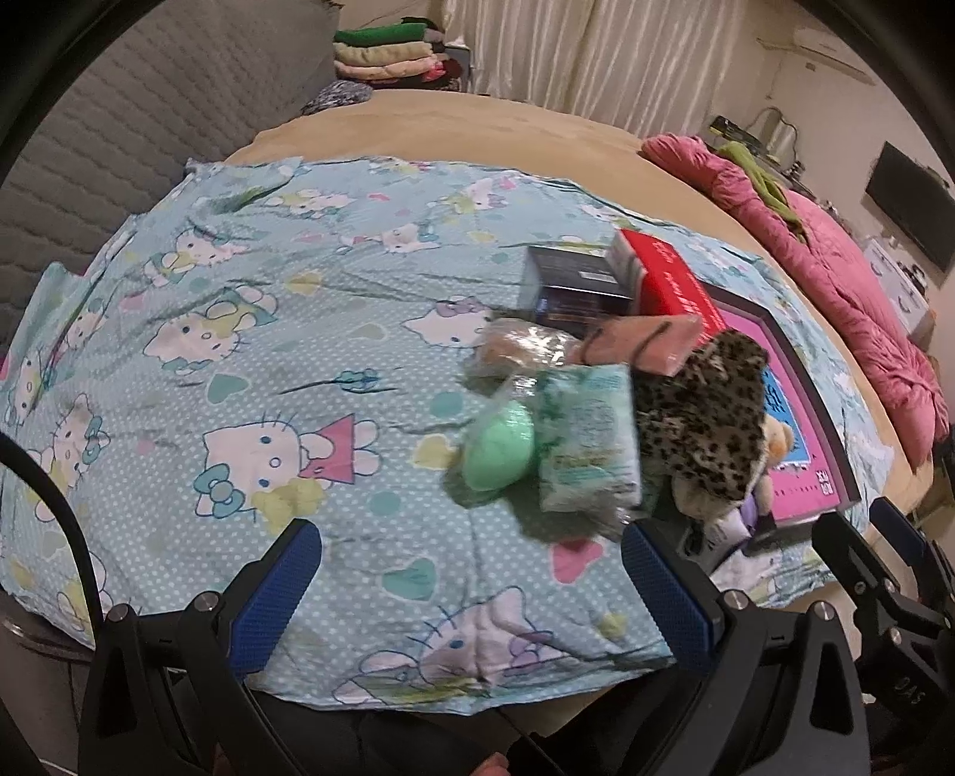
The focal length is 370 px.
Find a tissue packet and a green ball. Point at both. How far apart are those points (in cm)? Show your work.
Tissue packet: at (585, 427), depth ≈ 18.3 cm
Green ball: at (499, 451), depth ≈ 19.9 cm
Difference across the image ≈ 4.5 cm
Depth difference = 19.9 - 18.3 = 1.6 cm
Distance = √(difference across the image² + depth difference²) = √(4.5² + 1.6²) = 4.8 cm
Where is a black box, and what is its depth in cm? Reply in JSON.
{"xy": [568, 289], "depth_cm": 24.9}
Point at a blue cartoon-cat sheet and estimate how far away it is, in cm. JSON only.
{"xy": [253, 362], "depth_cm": 23.6}
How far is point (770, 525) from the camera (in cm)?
19.4
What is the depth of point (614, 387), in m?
0.181
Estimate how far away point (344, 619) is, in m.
0.161
